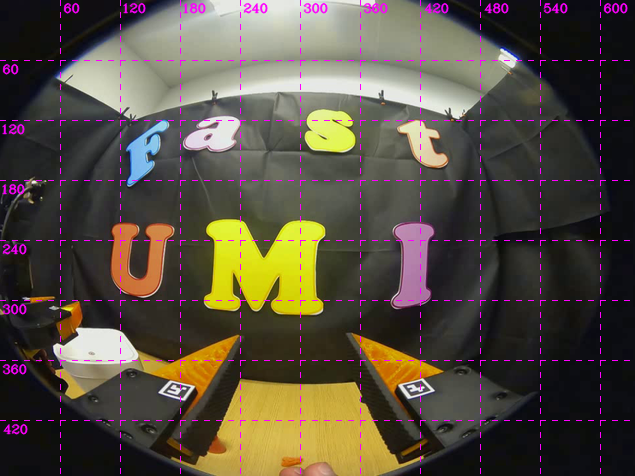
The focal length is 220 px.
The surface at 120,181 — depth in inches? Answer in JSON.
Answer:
{"answer_in": 24.0}
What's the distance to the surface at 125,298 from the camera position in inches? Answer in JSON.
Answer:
{"answer_in": 19.8}
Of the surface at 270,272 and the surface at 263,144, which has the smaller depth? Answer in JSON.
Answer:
{"answer": "surface at 270,272"}
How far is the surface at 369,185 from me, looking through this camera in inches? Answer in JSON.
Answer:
{"answer_in": 27.4}
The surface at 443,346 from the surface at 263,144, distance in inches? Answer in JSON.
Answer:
{"answer_in": 43.3}
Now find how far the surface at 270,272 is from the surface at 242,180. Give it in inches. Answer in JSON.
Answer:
{"answer_in": 14.2}
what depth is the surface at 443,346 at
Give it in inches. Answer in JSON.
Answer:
{"answer_in": 23.2}
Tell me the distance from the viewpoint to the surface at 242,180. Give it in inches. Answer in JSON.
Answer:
{"answer_in": 25.8}
